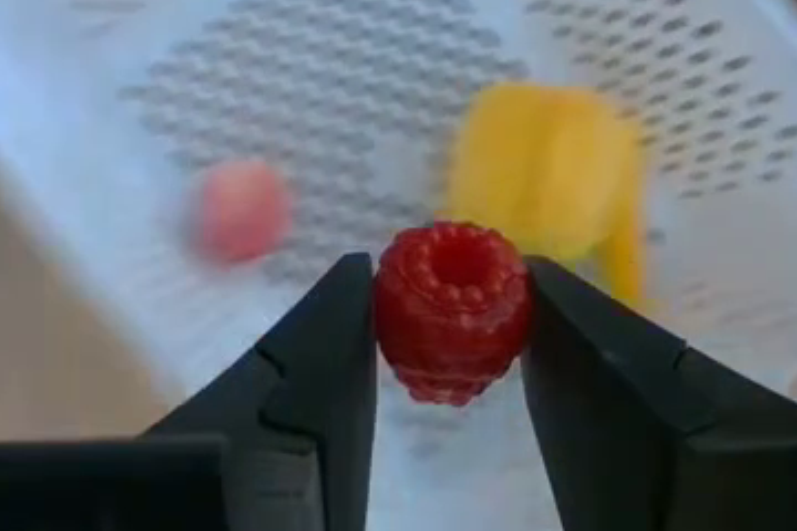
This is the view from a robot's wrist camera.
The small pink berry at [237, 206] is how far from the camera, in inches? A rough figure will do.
around 8 in

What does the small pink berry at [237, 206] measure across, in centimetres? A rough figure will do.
around 3 cm

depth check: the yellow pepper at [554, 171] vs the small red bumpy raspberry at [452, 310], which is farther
the yellow pepper

